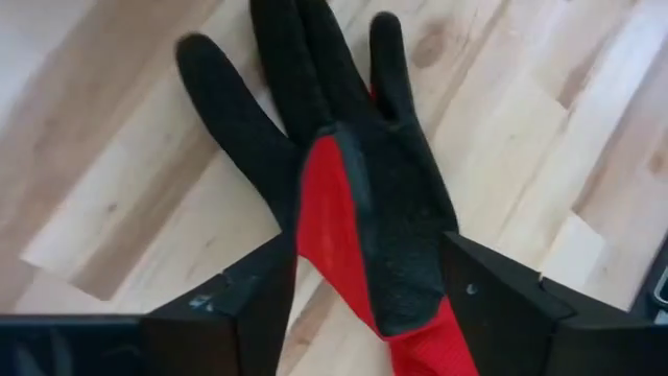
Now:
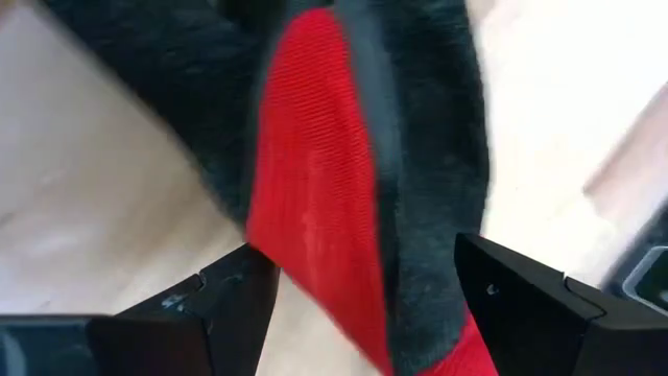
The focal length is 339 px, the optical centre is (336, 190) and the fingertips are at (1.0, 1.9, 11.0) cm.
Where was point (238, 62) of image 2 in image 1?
[293, 160]
